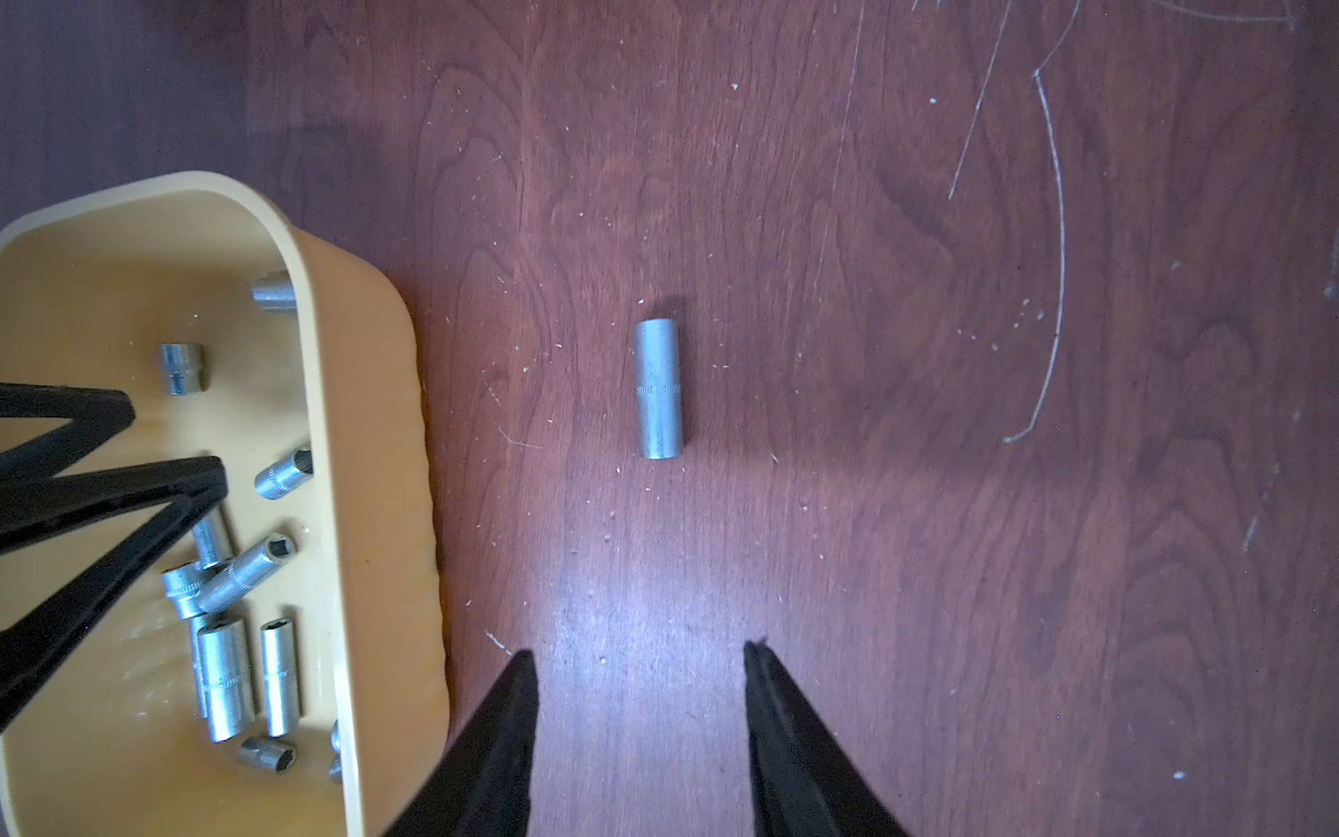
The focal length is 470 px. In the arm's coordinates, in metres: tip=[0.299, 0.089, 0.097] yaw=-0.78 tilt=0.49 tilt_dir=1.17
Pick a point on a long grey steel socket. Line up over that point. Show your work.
Long grey steel socket: pixel (657, 388)
Going straight down, the gripper lands at: (699, 551)
Error right in the image: about -0.015 m
Error up in the image: about 0.057 m
Image right, in the arm's axes = (cos(yaw), sin(yaw)) = (cos(-0.78), sin(-0.78)) = (0.711, -0.703)
Image up, in the arm's axes = (-sin(yaw), cos(yaw)) = (0.703, 0.711)
Move = error right * image right + error up * image up = -0.015 * (0.711, -0.703) + 0.057 * (0.703, 0.711) = (0.029, 0.051) m
Target = tip + move = (0.299, 0.089) + (0.029, 0.051) = (0.328, 0.140) m
Distance to move = sqrt(0.029^2 + 0.051^2) = 0.059 m
Lined up before the move (within 0.02 m)? 0.059 >= 0.02, so no
